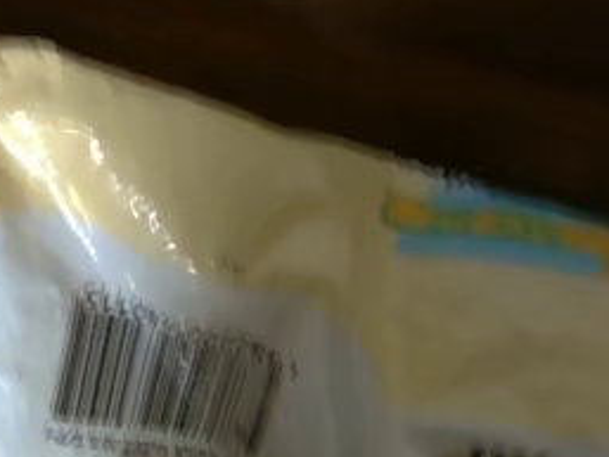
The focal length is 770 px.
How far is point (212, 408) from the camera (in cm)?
9.2
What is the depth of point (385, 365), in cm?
9.9
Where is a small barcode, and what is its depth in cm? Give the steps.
Position in the image: (167, 377)
Opposite edges: (62, 355), (271, 395)
Apparent size = sqrt((271 - 62)**2 + (395 - 355)**2) = 213 px
Physical size ~ 2.6 cm
Distance from the camera = focal length * physical size / apparent size = 770 * 2.6 / 213 = 9.4 cm
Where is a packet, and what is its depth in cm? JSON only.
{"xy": [598, 441], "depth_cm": 9.8}
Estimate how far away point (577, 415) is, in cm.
9.8
